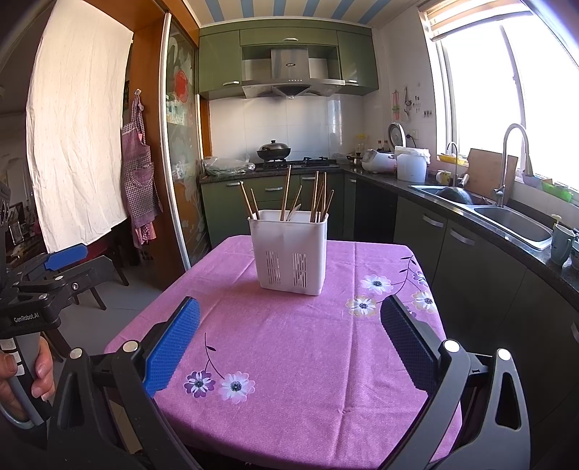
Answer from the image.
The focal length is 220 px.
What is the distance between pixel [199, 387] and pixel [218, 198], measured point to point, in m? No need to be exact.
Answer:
That's roughly 1.79 m.
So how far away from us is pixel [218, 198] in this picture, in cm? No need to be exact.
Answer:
Depth: 187 cm.
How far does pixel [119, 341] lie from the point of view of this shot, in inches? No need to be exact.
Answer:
12 in from the camera.
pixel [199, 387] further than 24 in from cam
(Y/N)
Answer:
N.
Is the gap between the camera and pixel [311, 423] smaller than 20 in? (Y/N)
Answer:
Y.
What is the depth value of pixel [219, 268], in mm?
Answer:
It's about 559 mm away.
